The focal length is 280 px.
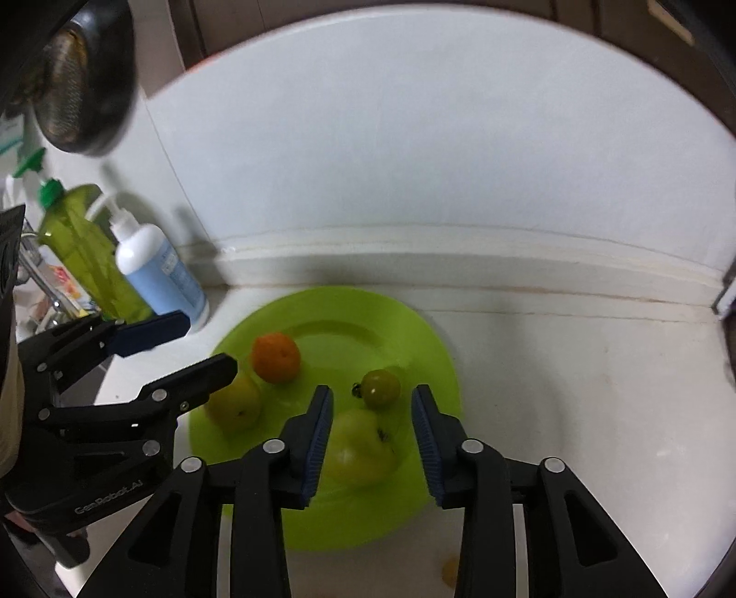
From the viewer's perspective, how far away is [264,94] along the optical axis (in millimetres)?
155

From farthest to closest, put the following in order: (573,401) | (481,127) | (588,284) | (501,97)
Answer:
(588,284), (573,401), (481,127), (501,97)

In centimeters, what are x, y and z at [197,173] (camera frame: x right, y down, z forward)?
(-17.0, -13.9, 21.3)

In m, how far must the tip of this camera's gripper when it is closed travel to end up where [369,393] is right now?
0.064

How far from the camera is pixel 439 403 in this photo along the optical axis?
7.32 inches

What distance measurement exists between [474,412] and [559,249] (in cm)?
16.9

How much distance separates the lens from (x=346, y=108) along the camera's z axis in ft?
0.539

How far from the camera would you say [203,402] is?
0.365ft

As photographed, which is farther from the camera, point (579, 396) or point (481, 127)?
point (579, 396)

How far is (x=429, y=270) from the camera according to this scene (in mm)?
260

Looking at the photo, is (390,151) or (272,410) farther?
(272,410)

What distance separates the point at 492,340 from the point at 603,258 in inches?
5.90

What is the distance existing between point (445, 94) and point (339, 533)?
0.971 feet

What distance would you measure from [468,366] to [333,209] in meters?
0.178

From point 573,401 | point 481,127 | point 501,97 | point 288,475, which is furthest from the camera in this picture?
point 573,401

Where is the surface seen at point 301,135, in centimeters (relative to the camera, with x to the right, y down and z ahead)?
(-5.5, -14.0, 18.5)

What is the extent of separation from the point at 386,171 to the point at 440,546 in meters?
0.276

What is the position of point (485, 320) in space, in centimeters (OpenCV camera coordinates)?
(10.3, 0.4, 24.4)

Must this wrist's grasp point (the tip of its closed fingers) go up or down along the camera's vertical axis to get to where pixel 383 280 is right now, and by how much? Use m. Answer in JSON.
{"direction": "up", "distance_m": 0.071}

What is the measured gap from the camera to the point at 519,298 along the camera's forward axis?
252 millimetres

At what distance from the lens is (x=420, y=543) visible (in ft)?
0.462

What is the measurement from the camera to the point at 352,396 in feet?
0.693

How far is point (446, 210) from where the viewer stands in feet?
0.734

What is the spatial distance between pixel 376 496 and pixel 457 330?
0.500ft

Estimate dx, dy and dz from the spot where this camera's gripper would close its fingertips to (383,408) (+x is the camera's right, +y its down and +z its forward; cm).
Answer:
(0.8, 3.0, 6.9)

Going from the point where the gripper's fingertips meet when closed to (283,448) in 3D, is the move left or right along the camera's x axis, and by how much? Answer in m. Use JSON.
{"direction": "left", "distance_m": 0.027}

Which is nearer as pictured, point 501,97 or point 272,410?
point 501,97
